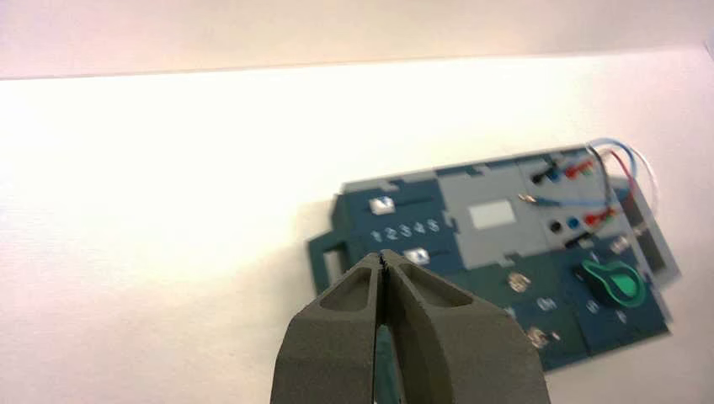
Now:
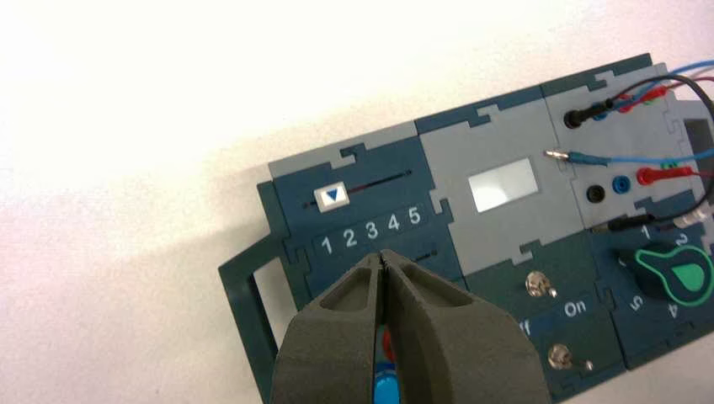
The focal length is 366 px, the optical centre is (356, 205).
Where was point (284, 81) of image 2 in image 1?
[346, 149]
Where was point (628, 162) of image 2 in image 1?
[575, 207]
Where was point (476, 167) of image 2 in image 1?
[474, 200]
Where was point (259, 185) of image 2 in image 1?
[336, 195]
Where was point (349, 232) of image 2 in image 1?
[392, 231]
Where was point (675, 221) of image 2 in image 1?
[611, 247]
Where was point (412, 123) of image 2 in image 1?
[434, 171]
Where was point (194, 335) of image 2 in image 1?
[264, 314]
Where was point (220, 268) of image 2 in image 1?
[309, 242]
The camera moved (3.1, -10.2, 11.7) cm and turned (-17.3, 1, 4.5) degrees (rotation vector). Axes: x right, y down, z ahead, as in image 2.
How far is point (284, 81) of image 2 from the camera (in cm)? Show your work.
Match in image 1: (346, 149)
Lens distortion: small
With the camera's turn undone = (346, 149) rotated by (17.3, -1, -4.5) degrees = (329, 28)
Parallax in y = 28 − 81 = -53 px
Pixels from centre = 28 − 205 = -177 px
Depth = (focal length × move down − pixels from centre × move ahead) ÷ parallax = (366 × (-10.2) − (-177) × 11.7) ÷ (-53) = (-3733.2 − (-2070.9)) ÷ (-53) = -1662.3 ÷ (-53) = 31.4 cm
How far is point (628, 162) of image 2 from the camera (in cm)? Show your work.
Match in image 1: (575, 207)
Lens distortion: small
With the camera's turn undone = (575, 207) rotated by (17.3, -1, -4.5) degrees = (573, 76)
Parallax in y = 76 − 162 = -86 px
Pixels from centre = 76 − 205 = -129 px
Depth = (focal length × move down − pixels from centre × move ahead) ÷ parallax = (366 × (-10.2) − (-129) × 11.7) ÷ (-86) = (-3733.2 − (-1509.3)) ÷ (-86) = -2223.9 ÷ (-86) = 25.9 cm
